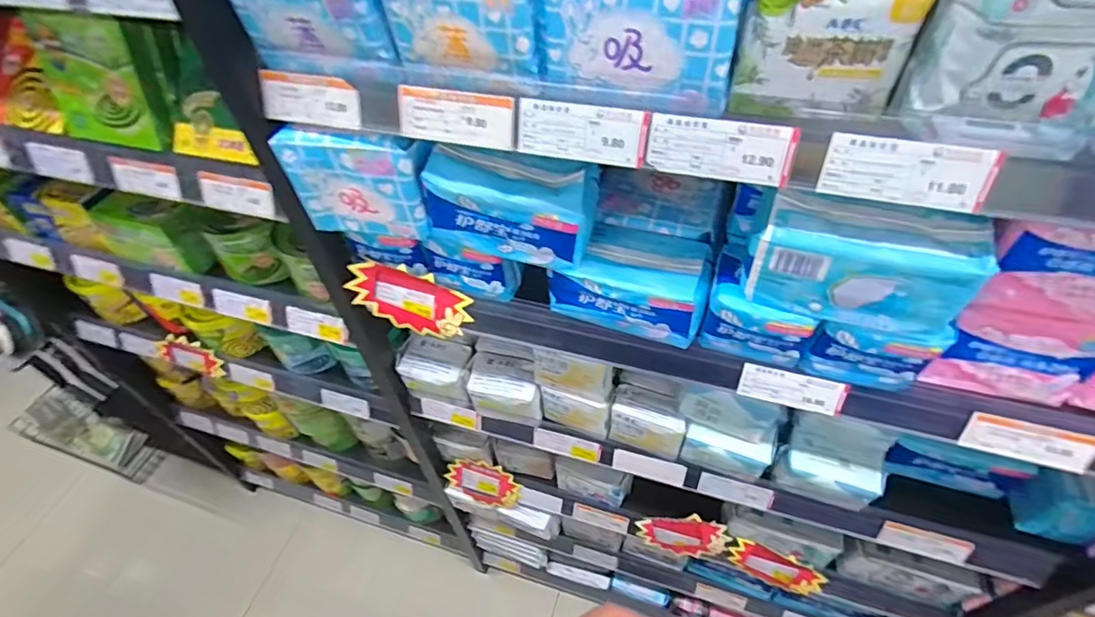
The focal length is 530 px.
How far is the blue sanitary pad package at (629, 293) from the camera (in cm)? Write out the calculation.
Opposite edges: (547, 272), (704, 312)
Physical size ≈ 17.1 cm
Size in pixels = √((704 − 547)² + (312 − 272)²) = 162 px
Distance = focal length × physical size / size in pixels = 530 × 17.1 / 162 = 55.9 cm
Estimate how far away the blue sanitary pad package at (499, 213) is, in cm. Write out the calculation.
Opposite edges: (420, 183), (597, 208)
Physical size ≈ 17.2 cm
Size in pixels = √((597 − 420)² + (208 − 183)²) = 179 px
Distance = focal length × physical size / size in pixels = 530 × 17.2 / 179 = 50.9 cm
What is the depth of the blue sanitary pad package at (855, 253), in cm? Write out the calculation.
Opposite edges: (747, 245), (988, 280)
Physical size ≈ 19.4 cm
Size in pixels = √((988 − 747)² + (280 − 245)²) = 244 px
Distance = focal length × physical size / size in pixels = 530 × 19.4 / 244 = 42.1 cm
